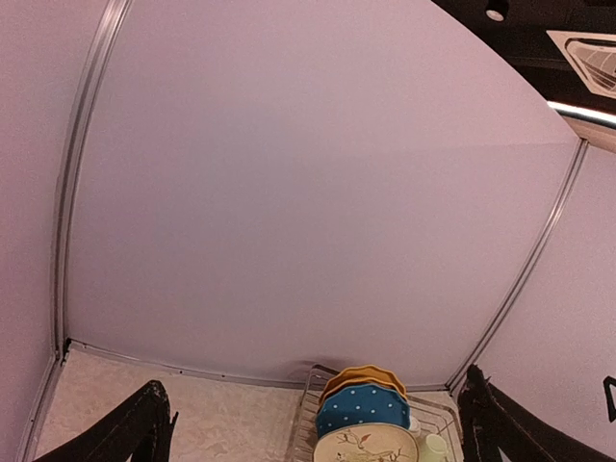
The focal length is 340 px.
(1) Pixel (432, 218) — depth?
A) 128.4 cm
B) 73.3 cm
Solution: B
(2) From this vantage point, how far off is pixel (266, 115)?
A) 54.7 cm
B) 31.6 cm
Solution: A
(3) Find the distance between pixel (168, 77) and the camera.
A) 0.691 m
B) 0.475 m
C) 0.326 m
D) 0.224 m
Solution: B
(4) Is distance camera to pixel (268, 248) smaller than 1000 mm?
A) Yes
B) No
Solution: A
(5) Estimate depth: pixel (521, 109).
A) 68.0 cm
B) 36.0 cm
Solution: A
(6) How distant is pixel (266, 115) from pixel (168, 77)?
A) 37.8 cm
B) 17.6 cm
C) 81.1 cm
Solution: B
